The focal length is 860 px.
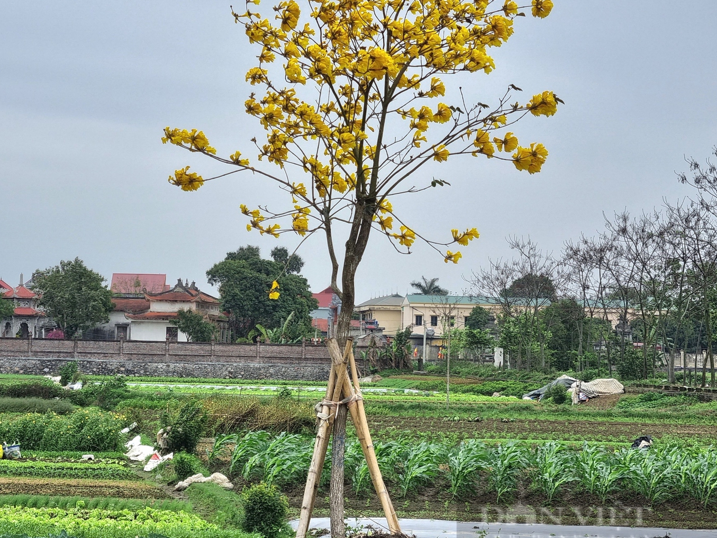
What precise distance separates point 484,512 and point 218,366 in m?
30.9

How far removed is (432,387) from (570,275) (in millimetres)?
15494

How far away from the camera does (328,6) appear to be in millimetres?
5913

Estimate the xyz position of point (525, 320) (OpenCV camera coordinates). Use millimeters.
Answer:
(8773, 2655, 45936)

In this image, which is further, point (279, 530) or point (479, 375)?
point (479, 375)

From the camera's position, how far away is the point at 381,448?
1256cm

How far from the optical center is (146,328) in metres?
59.7

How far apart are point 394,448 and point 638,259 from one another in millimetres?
34638

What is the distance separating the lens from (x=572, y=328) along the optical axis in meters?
51.5

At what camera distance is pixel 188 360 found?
135ft

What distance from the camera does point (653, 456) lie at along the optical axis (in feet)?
41.6

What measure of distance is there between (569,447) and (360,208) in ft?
33.9

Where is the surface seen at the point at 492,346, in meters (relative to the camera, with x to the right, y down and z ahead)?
(7.86, 4.48, 51.28)

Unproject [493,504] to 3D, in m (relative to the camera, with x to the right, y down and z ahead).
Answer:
(1.79, 3.12, 11.73)

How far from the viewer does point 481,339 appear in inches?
1958

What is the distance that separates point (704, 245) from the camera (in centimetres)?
4025

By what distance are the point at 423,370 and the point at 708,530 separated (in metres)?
37.3

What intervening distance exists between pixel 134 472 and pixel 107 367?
90.0 feet

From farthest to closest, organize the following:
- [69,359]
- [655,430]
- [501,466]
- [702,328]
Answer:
[702,328] > [69,359] > [655,430] > [501,466]

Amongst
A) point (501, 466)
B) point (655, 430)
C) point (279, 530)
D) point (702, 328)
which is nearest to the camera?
point (279, 530)

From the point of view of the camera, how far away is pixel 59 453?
51.6 feet

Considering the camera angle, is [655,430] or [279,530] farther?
[655,430]

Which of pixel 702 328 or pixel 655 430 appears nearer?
pixel 655 430
